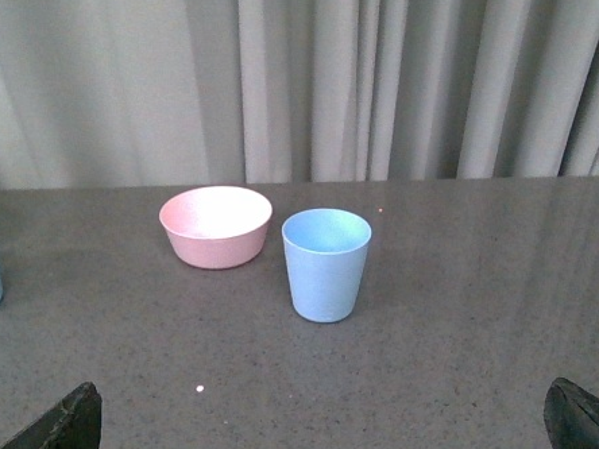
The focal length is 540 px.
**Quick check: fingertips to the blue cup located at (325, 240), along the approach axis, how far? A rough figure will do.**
~38 cm.

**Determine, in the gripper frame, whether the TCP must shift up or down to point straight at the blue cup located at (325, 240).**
Down.

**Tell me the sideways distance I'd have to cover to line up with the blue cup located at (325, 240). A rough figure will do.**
4 cm right.

